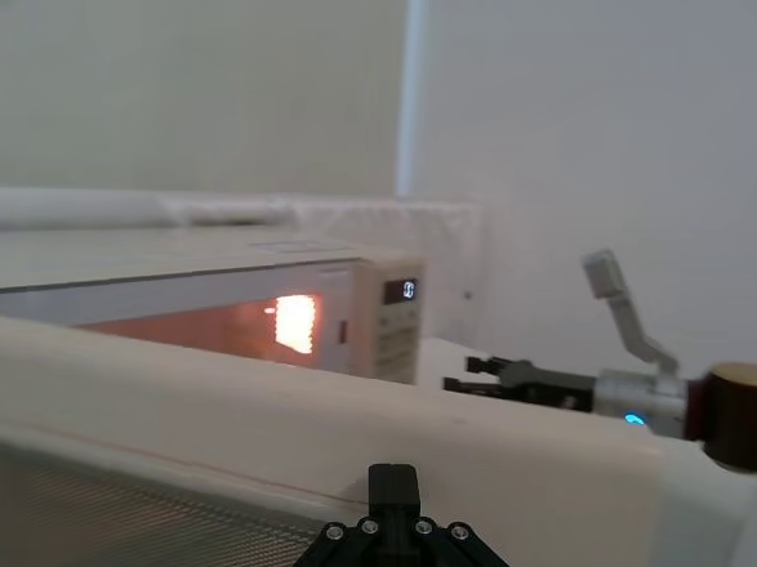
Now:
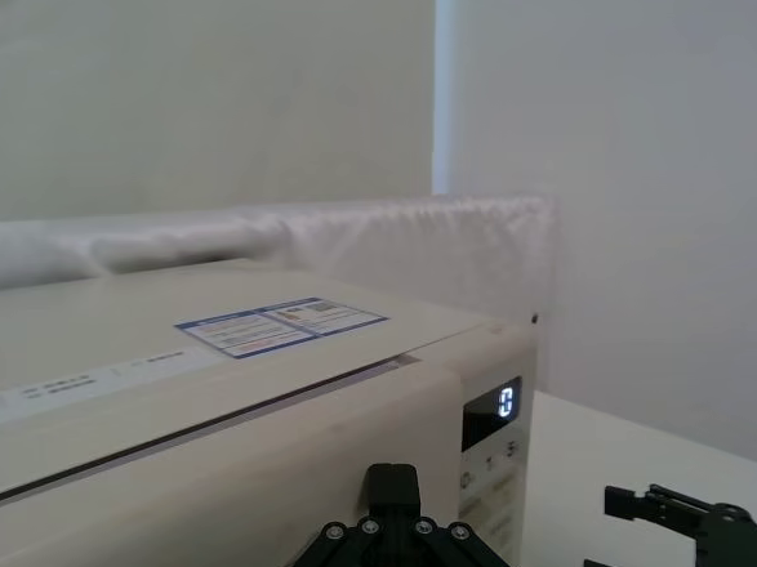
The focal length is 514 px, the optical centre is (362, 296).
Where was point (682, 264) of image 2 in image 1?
[570, 258]
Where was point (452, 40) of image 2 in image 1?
[417, 81]
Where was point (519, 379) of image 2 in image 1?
[416, 280]
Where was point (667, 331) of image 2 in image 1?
[559, 307]
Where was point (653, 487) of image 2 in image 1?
[493, 356]
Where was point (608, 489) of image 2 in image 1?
[468, 357]
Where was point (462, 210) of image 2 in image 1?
[413, 208]
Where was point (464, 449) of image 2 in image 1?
[382, 304]
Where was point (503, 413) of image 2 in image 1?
[407, 295]
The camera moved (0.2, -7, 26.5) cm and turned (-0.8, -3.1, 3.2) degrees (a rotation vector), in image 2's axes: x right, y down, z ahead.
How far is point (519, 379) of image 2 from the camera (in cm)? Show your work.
Match in image 1: (416, 280)
Lens distortion: small
With the camera's turn undone = (416, 280) rotated by (0.8, 3.1, -3.2) degrees = (443, 269)
Parallax in y = 269 - 379 = -110 px
Pixels from centre = 269 - 296 = -27 px
Depth = (focal length × move down - pixels from centre × move ahead) / parallax = (514 × (-7) - (-27) × 26.5) / (-110) = (-3598 - (-715.5)) / (-110) = -2882.5 / (-110) = 26.2 cm
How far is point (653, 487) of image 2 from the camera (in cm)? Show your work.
Match in image 1: (493, 356)
Lens distortion: small
With the camera's turn undone = (493, 356) rotated by (0.8, 3.1, -3.2) degrees = (526, 341)
Parallax in y = 341 - 487 = -146 px
Pixels from centre = 341 - 296 = 45 px
Depth = (focal length × move down - pixels from centre × move ahead) / parallax = (514 × (-7) - 45 × 26.5) / (-146) = (-3598 - 1192.5) / (-146) = -4790.5 / (-146) = 32.8 cm
